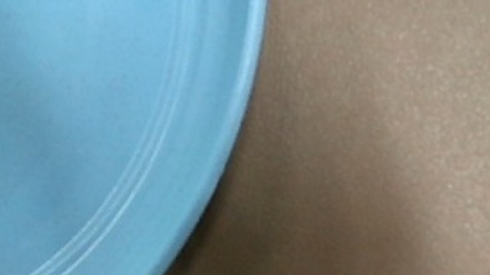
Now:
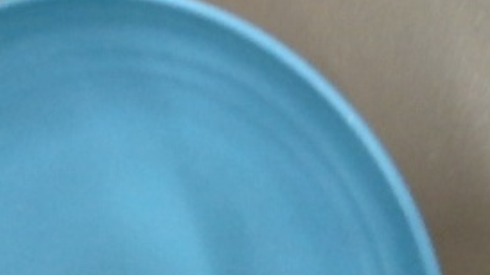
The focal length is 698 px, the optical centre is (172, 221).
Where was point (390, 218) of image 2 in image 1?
out of view
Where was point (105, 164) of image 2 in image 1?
out of view
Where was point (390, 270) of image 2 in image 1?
out of view
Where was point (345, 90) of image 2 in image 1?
out of view
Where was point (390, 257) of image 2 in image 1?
out of view
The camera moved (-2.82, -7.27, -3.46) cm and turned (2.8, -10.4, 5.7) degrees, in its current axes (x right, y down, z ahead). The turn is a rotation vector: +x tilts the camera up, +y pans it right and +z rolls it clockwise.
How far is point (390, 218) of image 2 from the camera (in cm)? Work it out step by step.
In image 1: out of view, so can't triangulate
Depth ≈ 16.6 cm
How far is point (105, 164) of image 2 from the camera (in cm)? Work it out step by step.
In image 1: out of view, so can't triangulate
Depth ≈ 20.9 cm
